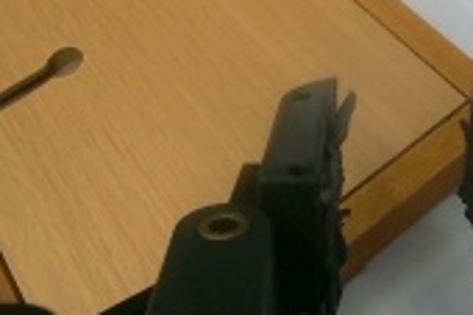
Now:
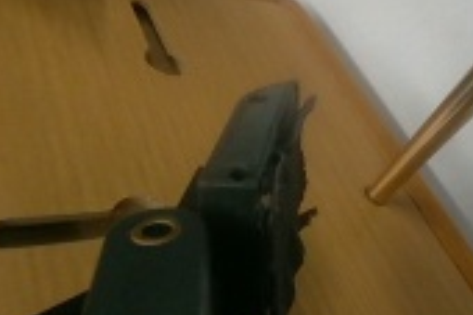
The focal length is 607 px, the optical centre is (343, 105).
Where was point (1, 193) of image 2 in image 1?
moved
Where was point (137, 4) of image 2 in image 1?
moved
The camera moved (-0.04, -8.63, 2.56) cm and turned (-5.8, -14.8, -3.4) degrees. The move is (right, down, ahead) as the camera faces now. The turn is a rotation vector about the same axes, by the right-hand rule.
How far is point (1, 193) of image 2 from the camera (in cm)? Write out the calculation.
In image 1: it moved, so can't triangulate
Depth ≈ 10.2 cm
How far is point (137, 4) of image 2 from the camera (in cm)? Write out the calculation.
In image 1: it moved, so can't triangulate
Depth ≈ 16.0 cm
